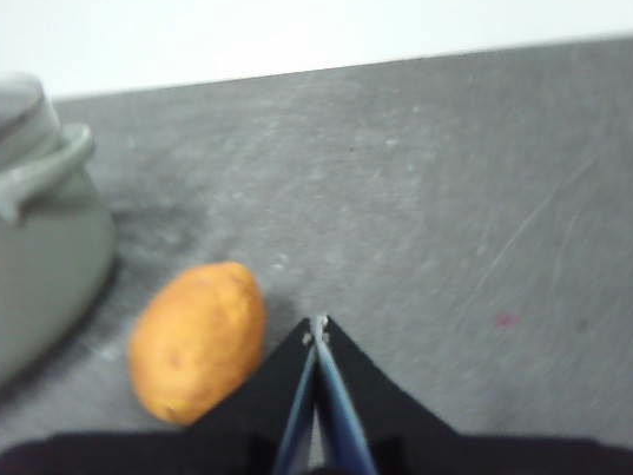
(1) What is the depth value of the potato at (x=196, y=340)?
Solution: The camera is 25.7 cm from the potato at (x=196, y=340).
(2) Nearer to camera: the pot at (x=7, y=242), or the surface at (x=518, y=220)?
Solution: Looks like the pot at (x=7, y=242).
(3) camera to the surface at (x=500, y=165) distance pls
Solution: Looks like 43.6 cm.
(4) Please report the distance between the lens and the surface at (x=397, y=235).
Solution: The surface at (x=397, y=235) sits about 38.2 cm away.
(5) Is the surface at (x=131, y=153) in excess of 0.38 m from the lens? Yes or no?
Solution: Yes
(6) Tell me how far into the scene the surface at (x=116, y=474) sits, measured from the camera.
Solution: Close to 5.3 cm.
